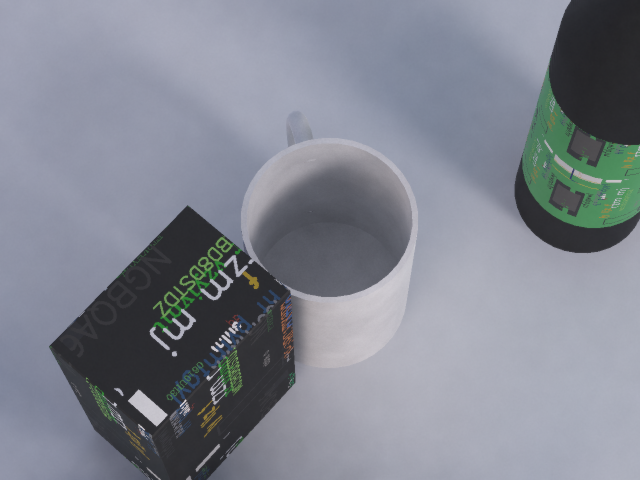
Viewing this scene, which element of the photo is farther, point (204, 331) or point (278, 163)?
point (278, 163)

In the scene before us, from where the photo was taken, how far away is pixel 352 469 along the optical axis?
0.86 metres

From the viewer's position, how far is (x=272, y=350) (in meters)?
0.78

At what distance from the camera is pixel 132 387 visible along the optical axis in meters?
0.71

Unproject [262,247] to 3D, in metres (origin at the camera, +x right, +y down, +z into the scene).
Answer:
(-0.032, 0.004, 0.879)

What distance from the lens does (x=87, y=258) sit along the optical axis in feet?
2.96

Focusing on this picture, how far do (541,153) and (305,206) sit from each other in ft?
0.45

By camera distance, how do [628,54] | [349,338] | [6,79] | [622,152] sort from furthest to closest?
[6,79] → [349,338] → [622,152] → [628,54]

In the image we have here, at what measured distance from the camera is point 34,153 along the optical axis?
0.93 metres

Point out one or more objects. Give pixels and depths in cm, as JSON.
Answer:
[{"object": "mug", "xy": [333, 242], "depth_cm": 90.0}]

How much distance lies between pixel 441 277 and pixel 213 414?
18.9 centimetres

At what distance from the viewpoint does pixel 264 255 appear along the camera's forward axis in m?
0.89

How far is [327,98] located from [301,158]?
13.2 cm

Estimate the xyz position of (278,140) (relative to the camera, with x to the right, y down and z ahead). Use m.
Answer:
(-0.025, -0.059, 0.928)

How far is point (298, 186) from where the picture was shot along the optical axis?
84.7 centimetres

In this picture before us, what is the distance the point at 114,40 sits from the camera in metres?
0.95

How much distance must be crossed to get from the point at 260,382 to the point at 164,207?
0.508ft

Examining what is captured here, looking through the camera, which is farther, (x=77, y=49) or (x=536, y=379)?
(x=77, y=49)
